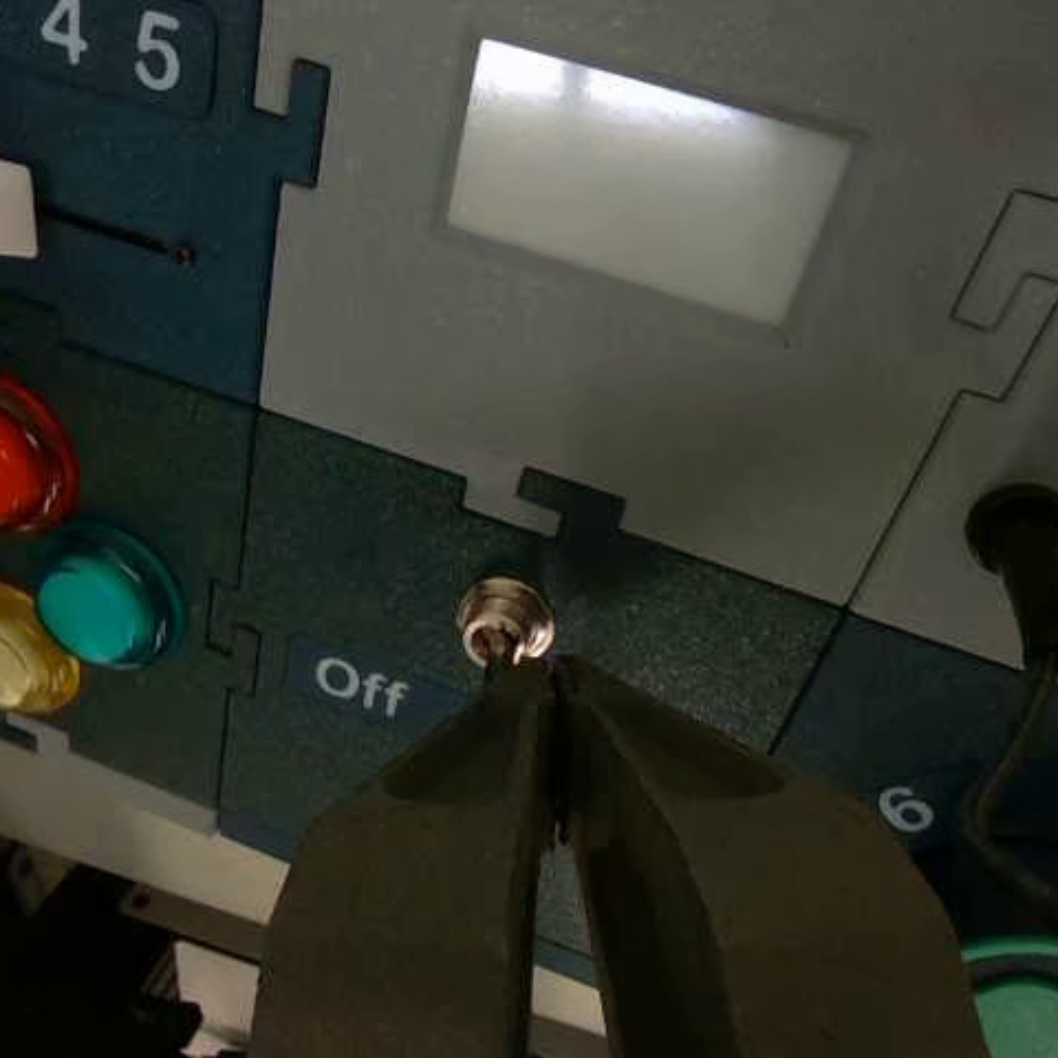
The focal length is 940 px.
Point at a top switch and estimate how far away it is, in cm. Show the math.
Position in the image: (505, 627)
Edge pixels: (457, 623), (554, 616)
Size in the image = √((554 − 457)² + (623 − 616)²) = 97 px
Real size ≈ 1.6 cm
Depth = focal length × real size / size in the image = 940 × 1.6 / 97 = 15.5 cm
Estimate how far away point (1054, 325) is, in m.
0.118
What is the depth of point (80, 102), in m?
0.139
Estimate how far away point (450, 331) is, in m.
0.141
